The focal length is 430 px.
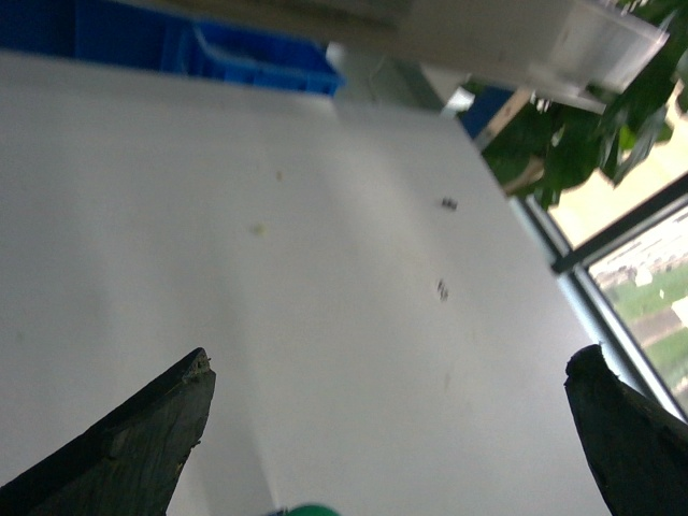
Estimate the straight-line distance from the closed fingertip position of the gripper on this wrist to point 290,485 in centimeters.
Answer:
16.3

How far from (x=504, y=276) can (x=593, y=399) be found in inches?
15.29

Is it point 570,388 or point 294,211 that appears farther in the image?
point 294,211

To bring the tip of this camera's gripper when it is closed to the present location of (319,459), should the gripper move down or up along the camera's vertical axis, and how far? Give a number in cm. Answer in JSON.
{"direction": "down", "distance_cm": 8.7}

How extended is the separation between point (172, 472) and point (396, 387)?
23.5 cm

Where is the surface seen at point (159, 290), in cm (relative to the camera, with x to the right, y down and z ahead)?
(-11.9, 1.6, 26.8)

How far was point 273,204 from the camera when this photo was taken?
35.9 cm

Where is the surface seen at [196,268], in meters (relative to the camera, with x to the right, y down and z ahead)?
(-0.104, 0.002, 0.289)

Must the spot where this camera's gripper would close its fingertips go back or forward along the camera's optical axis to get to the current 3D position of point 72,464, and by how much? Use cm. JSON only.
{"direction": "back", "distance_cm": 3.6}

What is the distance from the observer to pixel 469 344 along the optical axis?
372 millimetres

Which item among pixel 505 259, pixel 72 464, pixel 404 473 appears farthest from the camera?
pixel 505 259

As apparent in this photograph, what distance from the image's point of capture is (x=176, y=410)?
8.1 centimetres

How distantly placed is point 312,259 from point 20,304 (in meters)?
0.187

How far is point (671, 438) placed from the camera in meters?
0.072

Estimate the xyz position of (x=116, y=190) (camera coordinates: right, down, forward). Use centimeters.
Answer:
(-16.0, -5.1, 29.4)

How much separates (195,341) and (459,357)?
210 mm

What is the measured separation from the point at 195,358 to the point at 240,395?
6.61 inches

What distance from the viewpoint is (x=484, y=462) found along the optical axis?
0.310 meters

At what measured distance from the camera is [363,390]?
28.7 centimetres

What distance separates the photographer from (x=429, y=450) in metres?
0.289

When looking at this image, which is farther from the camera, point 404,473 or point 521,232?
point 521,232

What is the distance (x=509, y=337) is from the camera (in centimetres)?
40.4

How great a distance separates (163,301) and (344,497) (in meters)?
0.156

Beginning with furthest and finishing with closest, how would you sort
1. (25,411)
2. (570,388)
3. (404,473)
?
(404,473) → (25,411) → (570,388)

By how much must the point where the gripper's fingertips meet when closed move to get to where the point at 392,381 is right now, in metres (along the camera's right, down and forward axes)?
(0.021, 0.059, 0.204)

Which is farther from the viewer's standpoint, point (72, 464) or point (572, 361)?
point (572, 361)

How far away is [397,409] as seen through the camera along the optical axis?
0.292 metres
